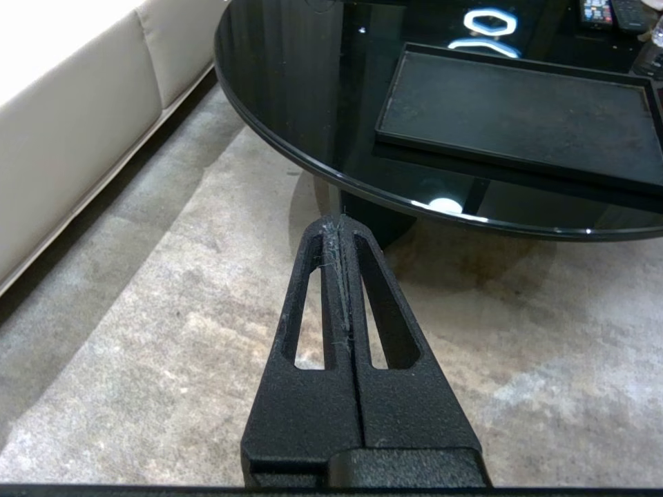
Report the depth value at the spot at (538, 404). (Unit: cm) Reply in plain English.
I'd say 81.1cm.

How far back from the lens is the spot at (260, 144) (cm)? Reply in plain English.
Around 125.1cm.

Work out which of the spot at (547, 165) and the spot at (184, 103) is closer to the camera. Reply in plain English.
The spot at (547, 165) is in front.

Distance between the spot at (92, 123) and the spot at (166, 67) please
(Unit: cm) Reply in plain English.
I'd say 28.0cm.

